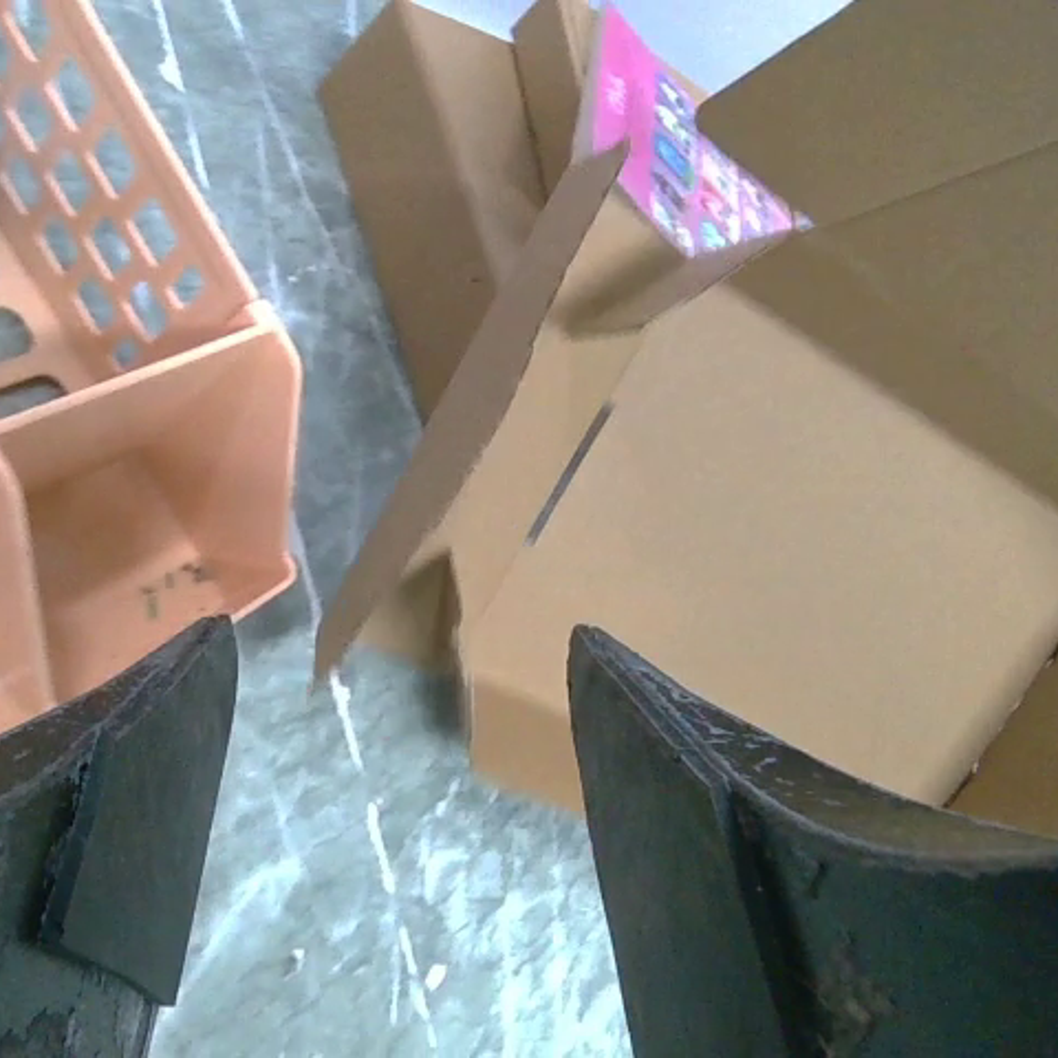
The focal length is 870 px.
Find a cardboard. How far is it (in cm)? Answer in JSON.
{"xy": [424, 111], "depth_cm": 35.4}
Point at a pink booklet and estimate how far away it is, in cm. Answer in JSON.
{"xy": [699, 197], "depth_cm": 39.5}
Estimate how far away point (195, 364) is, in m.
0.206
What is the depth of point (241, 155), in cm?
35.4
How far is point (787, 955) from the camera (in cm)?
6.8
